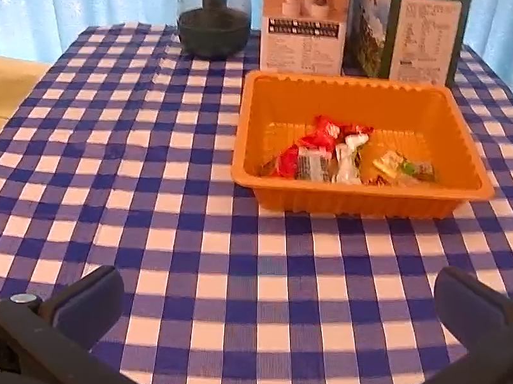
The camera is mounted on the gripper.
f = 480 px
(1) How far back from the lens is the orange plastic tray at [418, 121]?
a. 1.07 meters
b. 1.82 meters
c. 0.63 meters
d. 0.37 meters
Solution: c. 0.63 meters
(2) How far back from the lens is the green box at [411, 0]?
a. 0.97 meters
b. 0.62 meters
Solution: b. 0.62 meters
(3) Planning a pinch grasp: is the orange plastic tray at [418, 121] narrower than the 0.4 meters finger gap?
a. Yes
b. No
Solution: a. Yes
